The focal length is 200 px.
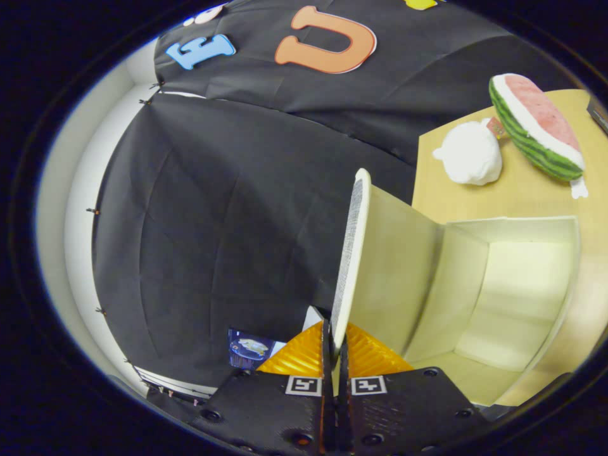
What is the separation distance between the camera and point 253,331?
0.915 metres

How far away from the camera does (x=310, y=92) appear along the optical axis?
634 mm

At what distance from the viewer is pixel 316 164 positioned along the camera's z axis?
85.4 centimetres

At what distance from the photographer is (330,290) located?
38.62 inches

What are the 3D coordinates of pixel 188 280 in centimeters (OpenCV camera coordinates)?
(-55.1, 26.9, 80.8)

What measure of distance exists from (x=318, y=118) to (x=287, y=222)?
1.805ft

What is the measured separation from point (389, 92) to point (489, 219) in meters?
0.627

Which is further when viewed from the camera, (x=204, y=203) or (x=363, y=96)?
(x=204, y=203)

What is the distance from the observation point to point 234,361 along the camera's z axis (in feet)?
2.538

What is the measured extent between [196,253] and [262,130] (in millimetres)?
670

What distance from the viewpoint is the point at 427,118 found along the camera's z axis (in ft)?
1.777

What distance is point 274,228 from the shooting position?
34.93 inches

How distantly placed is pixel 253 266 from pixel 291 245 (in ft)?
0.670

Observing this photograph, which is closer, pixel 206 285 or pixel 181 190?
pixel 181 190

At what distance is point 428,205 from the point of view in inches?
19.56

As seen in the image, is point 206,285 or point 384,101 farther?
point 206,285

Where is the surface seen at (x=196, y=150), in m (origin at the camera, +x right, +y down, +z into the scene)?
(-0.488, -0.382, 0.740)

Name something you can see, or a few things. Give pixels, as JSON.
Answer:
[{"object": "box lid", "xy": [351, 253]}, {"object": "storage box", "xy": [500, 297]}]
